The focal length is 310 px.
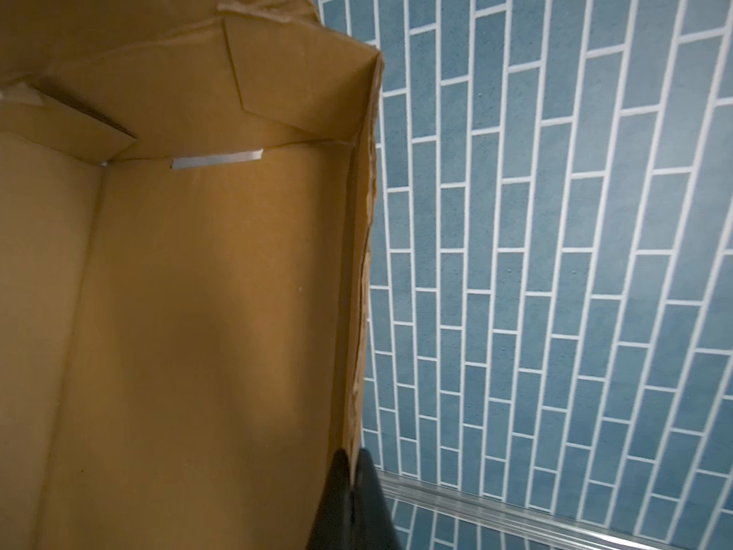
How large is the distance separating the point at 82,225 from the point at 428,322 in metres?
0.478

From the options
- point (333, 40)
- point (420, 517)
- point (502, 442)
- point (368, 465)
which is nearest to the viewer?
point (368, 465)

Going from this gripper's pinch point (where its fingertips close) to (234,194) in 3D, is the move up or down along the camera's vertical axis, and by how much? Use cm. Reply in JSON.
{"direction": "up", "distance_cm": 9.2}

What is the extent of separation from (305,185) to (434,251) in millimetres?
386

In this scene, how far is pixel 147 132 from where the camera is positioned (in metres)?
0.148

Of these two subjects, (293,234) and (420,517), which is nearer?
(293,234)

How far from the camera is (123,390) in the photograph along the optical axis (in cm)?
15.5

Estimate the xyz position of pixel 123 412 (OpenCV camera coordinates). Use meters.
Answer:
(-0.130, 0.069, 0.154)

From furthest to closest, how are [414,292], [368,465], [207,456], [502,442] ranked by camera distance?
[502,442], [414,292], [207,456], [368,465]

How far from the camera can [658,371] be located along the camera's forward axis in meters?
0.463

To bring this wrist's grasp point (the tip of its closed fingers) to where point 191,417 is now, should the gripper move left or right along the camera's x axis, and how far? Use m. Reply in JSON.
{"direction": "left", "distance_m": 0.082}

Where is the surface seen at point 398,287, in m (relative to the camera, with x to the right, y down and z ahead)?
(0.054, 0.022, 0.546)

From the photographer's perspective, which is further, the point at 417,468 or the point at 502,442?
the point at 417,468

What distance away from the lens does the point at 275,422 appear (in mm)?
143

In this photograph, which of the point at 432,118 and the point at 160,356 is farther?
the point at 432,118

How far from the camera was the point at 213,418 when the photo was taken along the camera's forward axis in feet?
0.481

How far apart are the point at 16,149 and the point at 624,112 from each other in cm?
54.7

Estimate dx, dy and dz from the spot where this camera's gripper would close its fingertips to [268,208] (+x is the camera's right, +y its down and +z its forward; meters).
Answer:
(-0.042, -0.084, 0.058)

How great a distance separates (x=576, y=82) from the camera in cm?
39.8

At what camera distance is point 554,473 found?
0.564 metres

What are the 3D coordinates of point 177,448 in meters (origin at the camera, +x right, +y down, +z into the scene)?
(-0.096, 0.082, 0.147)

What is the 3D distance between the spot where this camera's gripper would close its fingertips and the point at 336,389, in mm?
45

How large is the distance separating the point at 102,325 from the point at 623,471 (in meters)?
0.729

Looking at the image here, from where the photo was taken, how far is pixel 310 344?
0.469ft

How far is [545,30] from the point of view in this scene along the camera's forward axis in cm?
39.3

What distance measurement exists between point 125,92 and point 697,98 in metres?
0.536

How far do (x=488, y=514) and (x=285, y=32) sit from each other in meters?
0.771
